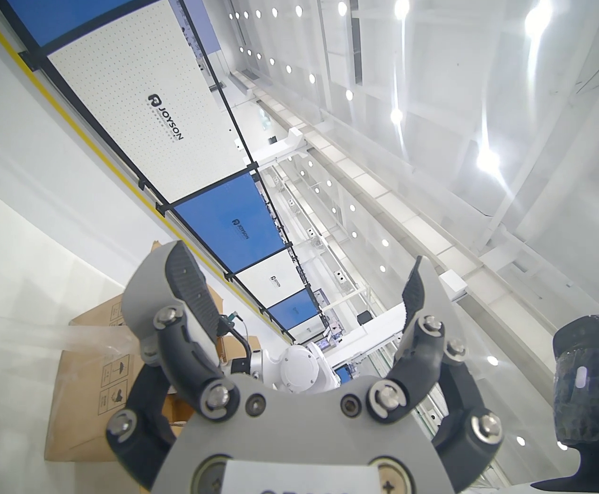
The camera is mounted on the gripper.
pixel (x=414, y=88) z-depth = 4.23 m
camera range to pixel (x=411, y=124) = 4.77 m
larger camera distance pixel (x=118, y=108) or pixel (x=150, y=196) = pixel (x=150, y=196)
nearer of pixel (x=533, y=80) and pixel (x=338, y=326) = pixel (x=533, y=80)
